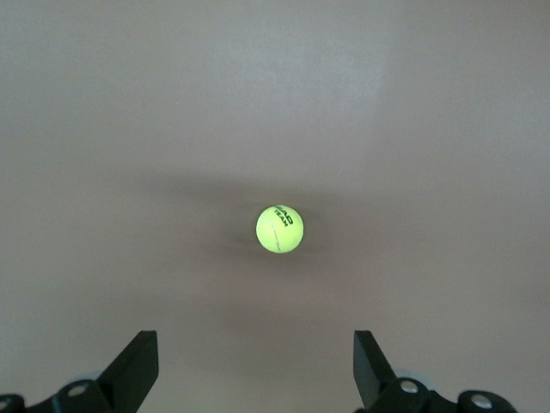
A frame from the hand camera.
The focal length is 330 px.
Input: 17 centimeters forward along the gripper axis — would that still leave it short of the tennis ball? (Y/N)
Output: Y.
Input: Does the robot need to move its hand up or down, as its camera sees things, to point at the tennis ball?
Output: Up.
